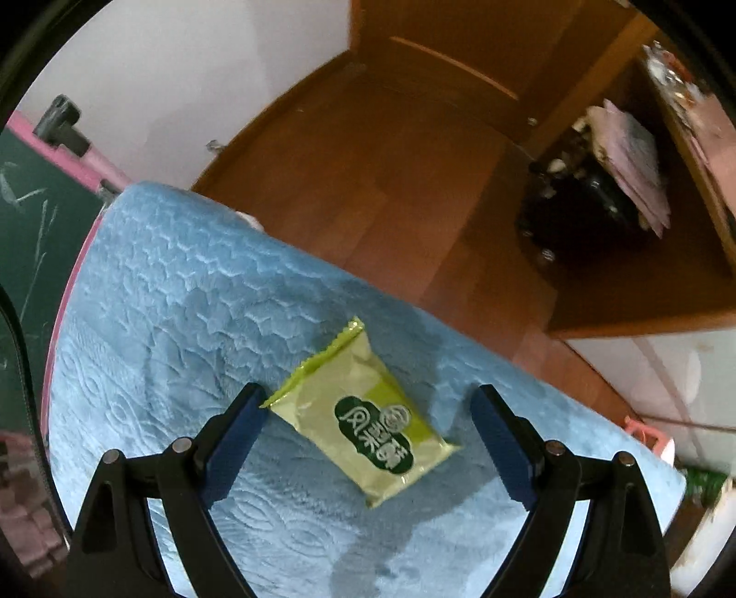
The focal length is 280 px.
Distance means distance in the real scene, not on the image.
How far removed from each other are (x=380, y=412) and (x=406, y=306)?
0.151 ft

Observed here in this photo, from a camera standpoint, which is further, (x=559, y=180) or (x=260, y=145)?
(x=260, y=145)

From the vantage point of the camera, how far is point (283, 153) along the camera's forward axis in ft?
2.686

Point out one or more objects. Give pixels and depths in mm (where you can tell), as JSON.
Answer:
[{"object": "blue quilted table cover", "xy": [184, 299], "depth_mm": 100}, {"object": "green chalkboard", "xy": [28, 239]}, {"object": "small green snack packet", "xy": [368, 414], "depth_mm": 93}]

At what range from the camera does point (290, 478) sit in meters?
0.096

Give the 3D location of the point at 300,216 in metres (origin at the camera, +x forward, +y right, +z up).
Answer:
(0.805, -0.196, 0.288)

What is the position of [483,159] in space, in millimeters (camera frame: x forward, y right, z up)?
(867, 433, 561)

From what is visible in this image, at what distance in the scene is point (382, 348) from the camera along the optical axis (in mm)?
105

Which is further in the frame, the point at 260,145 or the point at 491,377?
the point at 260,145

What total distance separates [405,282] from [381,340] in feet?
2.353

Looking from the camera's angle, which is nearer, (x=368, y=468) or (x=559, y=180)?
(x=368, y=468)

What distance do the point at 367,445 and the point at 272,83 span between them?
108.0 cm

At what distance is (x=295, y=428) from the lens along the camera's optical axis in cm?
9.8

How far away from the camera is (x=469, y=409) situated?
10.4 centimetres

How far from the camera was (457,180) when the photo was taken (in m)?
0.849

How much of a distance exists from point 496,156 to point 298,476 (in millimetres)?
1143

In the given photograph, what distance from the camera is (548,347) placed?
81.9cm

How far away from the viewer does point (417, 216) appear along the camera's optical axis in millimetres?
826
